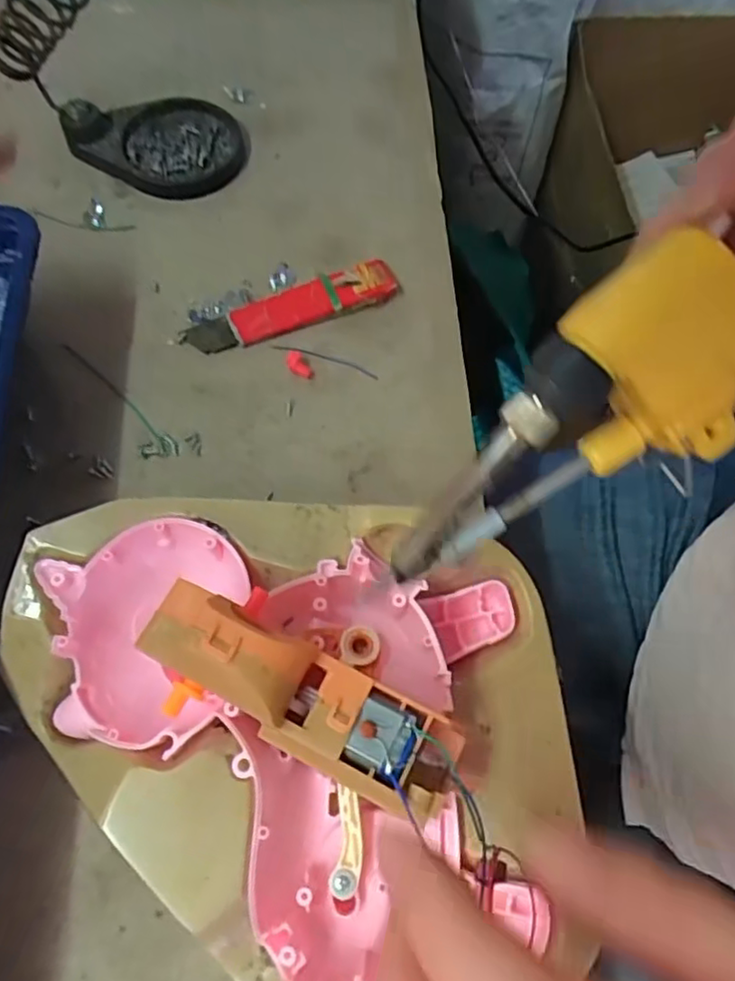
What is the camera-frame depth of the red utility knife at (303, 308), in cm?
31.2
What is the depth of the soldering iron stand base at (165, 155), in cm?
34.5
